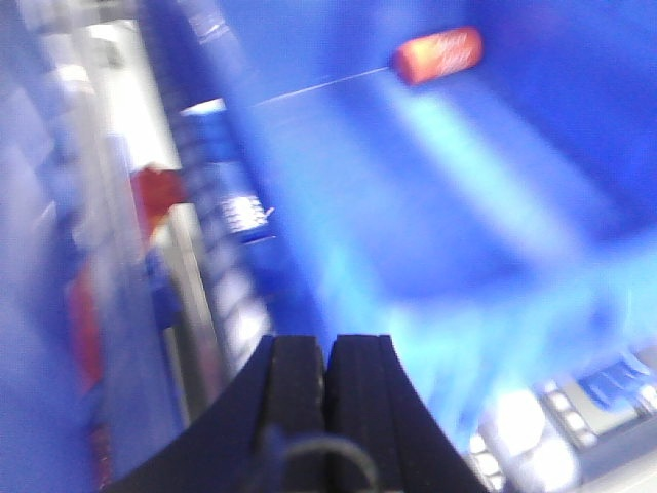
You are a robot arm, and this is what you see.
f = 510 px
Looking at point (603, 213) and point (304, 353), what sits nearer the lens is point (304, 353).
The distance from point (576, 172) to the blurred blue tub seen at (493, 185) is 8 cm.
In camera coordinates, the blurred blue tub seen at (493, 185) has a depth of 47 cm.
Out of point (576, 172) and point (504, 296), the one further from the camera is point (576, 172).
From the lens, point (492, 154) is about 50 cm away.
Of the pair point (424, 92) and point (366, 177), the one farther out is point (424, 92).
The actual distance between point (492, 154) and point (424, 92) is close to 12 cm.
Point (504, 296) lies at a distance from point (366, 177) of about 30 cm.
